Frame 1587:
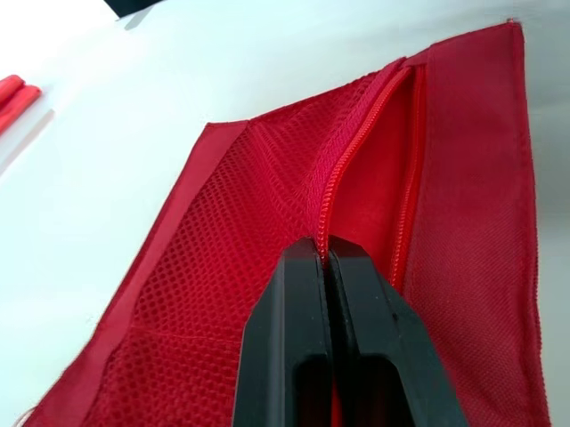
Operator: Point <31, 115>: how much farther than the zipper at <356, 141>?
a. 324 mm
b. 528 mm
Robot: a
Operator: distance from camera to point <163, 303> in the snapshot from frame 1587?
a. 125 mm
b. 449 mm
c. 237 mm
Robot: a
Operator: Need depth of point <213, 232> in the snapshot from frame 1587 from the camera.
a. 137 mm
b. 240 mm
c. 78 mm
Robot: a
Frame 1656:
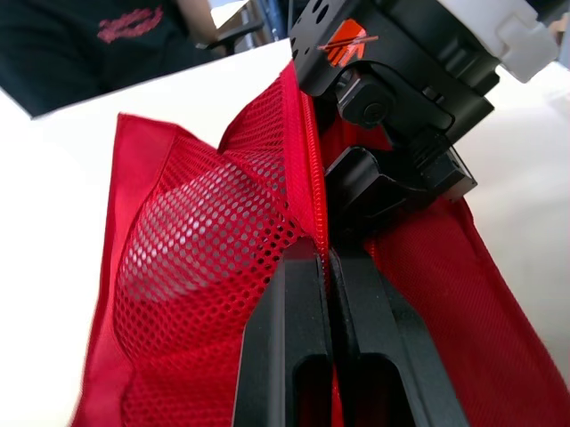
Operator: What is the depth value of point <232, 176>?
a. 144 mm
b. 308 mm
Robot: a
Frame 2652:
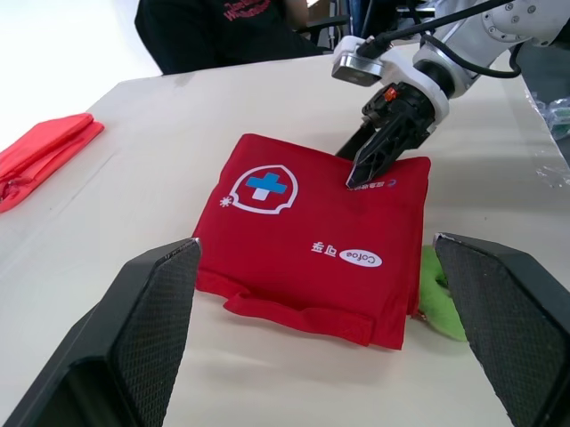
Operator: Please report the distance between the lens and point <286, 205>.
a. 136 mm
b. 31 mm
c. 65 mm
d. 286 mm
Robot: d
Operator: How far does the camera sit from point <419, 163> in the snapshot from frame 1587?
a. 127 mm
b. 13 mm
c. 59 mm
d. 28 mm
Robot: a
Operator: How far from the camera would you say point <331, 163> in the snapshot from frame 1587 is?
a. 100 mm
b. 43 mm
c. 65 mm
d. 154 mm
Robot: a
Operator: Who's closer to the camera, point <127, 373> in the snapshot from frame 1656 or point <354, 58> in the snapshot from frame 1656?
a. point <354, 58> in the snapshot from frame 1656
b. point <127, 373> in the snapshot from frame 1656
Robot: a
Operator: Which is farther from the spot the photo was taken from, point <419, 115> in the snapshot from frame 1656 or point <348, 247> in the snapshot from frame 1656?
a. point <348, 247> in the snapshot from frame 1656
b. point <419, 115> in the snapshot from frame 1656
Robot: b
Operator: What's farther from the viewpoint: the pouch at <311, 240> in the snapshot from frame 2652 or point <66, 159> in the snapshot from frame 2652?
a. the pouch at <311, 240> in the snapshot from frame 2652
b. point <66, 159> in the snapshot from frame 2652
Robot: b
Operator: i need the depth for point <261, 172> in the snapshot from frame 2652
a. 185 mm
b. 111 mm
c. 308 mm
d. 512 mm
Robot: c
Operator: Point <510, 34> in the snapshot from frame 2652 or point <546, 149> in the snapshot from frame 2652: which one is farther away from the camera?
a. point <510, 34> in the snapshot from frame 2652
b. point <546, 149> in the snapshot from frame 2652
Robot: b
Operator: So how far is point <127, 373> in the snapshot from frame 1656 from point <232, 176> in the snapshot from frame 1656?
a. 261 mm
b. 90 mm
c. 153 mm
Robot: b
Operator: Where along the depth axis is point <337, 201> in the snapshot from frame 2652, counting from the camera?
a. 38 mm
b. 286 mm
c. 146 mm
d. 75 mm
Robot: b
